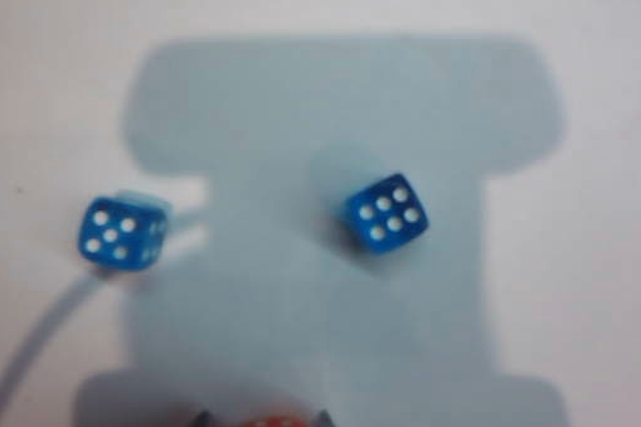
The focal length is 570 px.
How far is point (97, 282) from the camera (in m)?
0.112
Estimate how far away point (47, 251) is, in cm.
11.2
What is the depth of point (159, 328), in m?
0.111
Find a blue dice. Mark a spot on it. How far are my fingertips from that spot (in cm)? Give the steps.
Where the fingertips would meet: at (263, 411), depth ≈ 9.6 cm
Blue dice: at (387, 216), depth ≈ 10.0 cm
Ahead = object depth - fingertip depth = 10.0 - 9.6 = 0.4 cm
Right of the fingertips ≈ 2.1 cm
Down from the fingertips ≈ -3.2 cm
Distance = √(ahead² + right² + down²) = √(0.4² + 2.1² + (-3.2)²) = 3.8 cm
